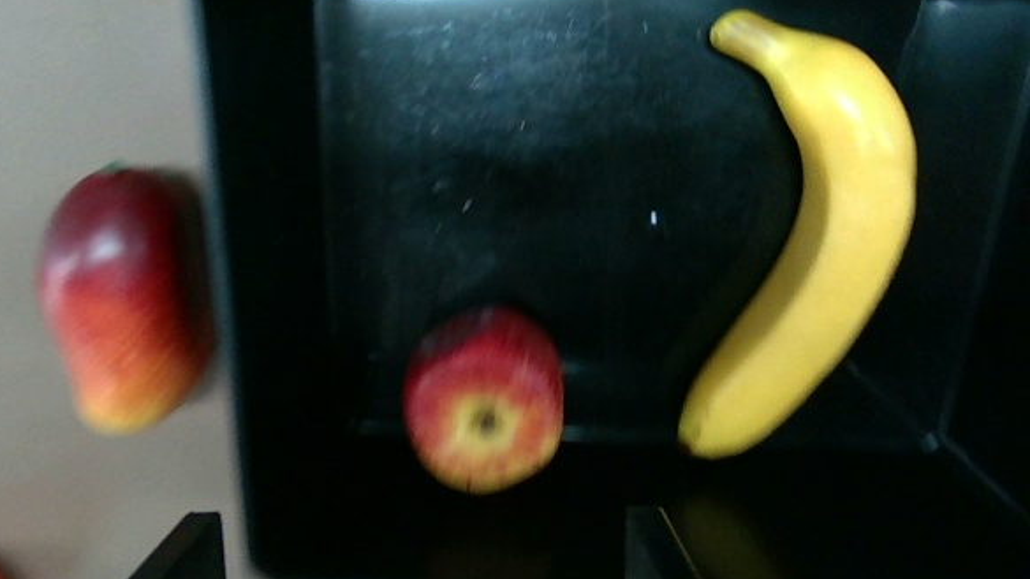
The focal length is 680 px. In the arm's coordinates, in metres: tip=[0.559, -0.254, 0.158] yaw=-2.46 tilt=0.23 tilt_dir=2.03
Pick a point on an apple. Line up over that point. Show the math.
Apple: at (485, 382)
Where the gripper would land: (461, 321)
Error right in the image ≈ 0.010 m
Error up in the image ≈ -0.015 m
Image right, in the arm's axes = (cos(yaw), sin(yaw)) = (cos(-2.46), sin(-2.46)) = (-0.777, -0.630)
Image up, in the arm's axes = (-sin(yaw), cos(yaw)) = (0.630, -0.777)
Move = error right · image right + error up · image up = 0.010 · (-0.777, -0.630) + (-0.015) · (0.630, -0.777) = (-0.017, 0.005) m
Target = tip + move = (0.559, -0.254) + (-0.017, 0.005) = (0.542, -0.249) m
Distance to move = √((-0.017)² + 0.005²) = 0.018 m
Lined up before moving (within 0.02 m)? 0.018 < 0.02, so yes
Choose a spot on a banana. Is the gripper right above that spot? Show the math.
Banana: at (796, 328)
Where the gripper would land: (461, 321)
Error right in the image ≈ 0.136 m
Error up in the image ≈ -0.002 m
Image right, in the arm's axes = (cos(yaw), sin(yaw)) = (cos(-2.46), sin(-2.46)) = (-0.777, -0.630)
Image up, in the arm's axes = (-sin(yaw), cos(yaw)) = (0.630, -0.777)
Move = error right · image right + error up · image up = 0.136 · (-0.777, -0.630) + (-0.002) · (0.630, -0.777) = (-0.107, -0.084) m
Target = tip + move = (0.559, -0.254) + (-0.107, -0.084) = (0.452, -0.338) m
Distance to move = √((-0.107)² + (-0.084)²) = 0.136 m
Lined up (within 0.02 m)? 0.136 ≥ 0.02, so no
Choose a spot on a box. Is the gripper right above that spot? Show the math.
Box: at (476, 104)
Where the gripper would land: (461, 321)
Error right in the image ≈ 0.006 m
Error up in the image ≈ 0.085 m
Image right, in the arm's axes = (cos(yaw), sin(yaw)) = (cos(-2.46), sin(-2.46)) = (-0.777, -0.630)
Image up, in the arm's axes = (-sin(yaw), cos(yaw)) = (0.630, -0.777)
Move = error right · image right + error up · image up = 0.006 · (-0.777, -0.630) + 0.085 · (0.630, -0.777) = (0.049, -0.070) m
Target = tip + move = (0.559, -0.254) + (0.049, -0.070) = (0.608, -0.324) m
Distance to move = √(0.049² + (-0.070)²) = 0.085 m
Lined up (within 0.02 m)? 0.085 ≥ 0.02, so no
